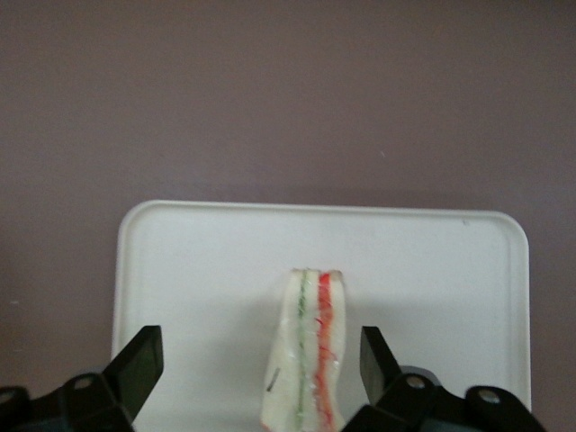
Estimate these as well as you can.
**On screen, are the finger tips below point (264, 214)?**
yes

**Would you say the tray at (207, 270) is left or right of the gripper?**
left

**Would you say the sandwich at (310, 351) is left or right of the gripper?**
right

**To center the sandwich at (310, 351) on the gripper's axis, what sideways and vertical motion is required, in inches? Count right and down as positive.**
(1.2, 2.8)

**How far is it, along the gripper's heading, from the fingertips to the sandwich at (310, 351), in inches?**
4.2

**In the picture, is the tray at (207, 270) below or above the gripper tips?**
above

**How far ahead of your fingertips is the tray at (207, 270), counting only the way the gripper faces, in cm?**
15.3

